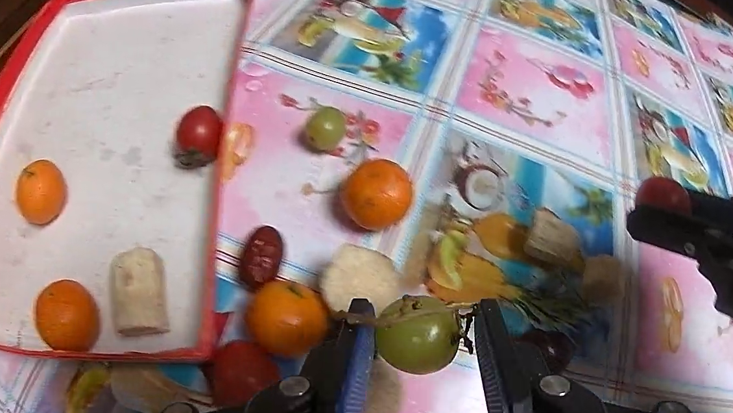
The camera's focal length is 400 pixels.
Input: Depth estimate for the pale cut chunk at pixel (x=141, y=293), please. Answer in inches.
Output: About 5.3 inches.
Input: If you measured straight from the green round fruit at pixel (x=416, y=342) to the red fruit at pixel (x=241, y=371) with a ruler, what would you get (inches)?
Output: About 3.1 inches.
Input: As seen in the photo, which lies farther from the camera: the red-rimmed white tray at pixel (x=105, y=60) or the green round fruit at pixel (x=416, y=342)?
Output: The red-rimmed white tray.
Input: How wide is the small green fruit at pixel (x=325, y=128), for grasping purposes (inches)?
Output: About 0.9 inches.
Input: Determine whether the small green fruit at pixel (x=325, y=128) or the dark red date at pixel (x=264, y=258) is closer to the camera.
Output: The dark red date.
